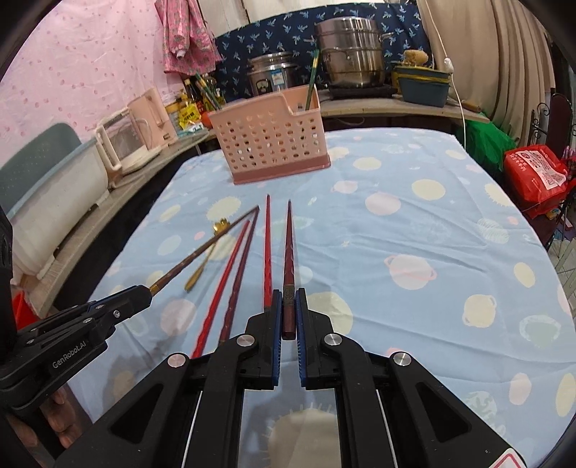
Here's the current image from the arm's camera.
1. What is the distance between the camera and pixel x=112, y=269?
about 31.3 cm
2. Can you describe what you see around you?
I'm looking over a table with a pale, spotted covering, where several thin red and dark sticks and a yellowish utensil lie. At the far end is a light brown, box-like object, with metal pots on a counter behind it. Black equipment fills the near edge of my view, and a patterned curtain and a pink cloth hang in the background.
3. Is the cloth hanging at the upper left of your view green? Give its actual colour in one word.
Pink
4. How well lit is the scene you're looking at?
Bright and evenly lit
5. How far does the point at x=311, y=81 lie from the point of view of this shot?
about 31.2 cm
